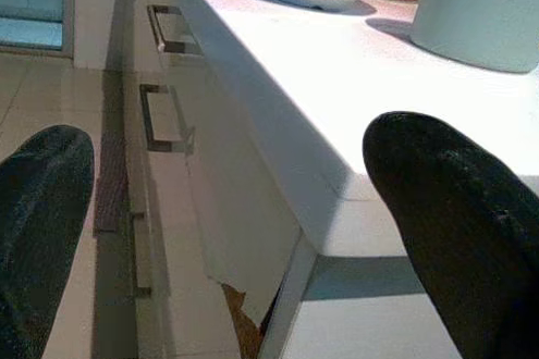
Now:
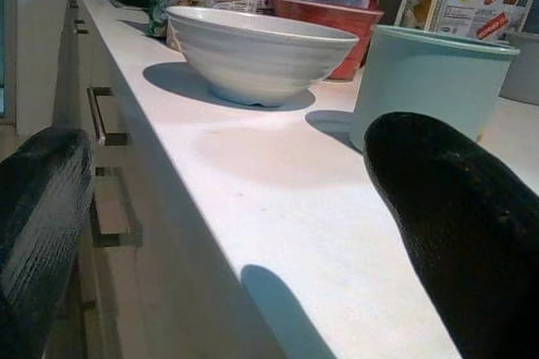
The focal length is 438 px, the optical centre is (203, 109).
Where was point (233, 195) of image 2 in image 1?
[294, 59]
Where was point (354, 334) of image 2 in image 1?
hidden
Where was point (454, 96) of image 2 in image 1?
out of view
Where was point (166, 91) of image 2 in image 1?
out of view
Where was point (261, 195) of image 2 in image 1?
[321, 62]
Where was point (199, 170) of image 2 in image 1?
[261, 41]
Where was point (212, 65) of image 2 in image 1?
out of view
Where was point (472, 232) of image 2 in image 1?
on the gripper
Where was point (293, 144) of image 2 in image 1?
[354, 36]
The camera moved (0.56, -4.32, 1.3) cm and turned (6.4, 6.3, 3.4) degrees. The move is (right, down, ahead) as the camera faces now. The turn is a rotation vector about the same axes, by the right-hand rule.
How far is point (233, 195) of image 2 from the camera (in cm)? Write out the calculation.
Match in image 1: (294, 59)
Lens distortion: small
Corrected for the turn = (294, 59) rotated by (-6.4, -6.3, -3.4) degrees = (243, 105)
Shift in y = 105 - 195 = -90 px
Pixels from centre = 105 - 109 = -4 px
Depth = (focal length · move down - pixels from centre · move ahead) / shift = (438 · (-4.32) - (-4) · 1.3) / (-90) = (-1892.16 - (-5.2)) / (-90) = -1886.96 / (-90) = 21.0 cm
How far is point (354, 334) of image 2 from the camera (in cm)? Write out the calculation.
Match in image 1: hidden, so can't triangulate
Estimated depth ≈ 13.2 cm
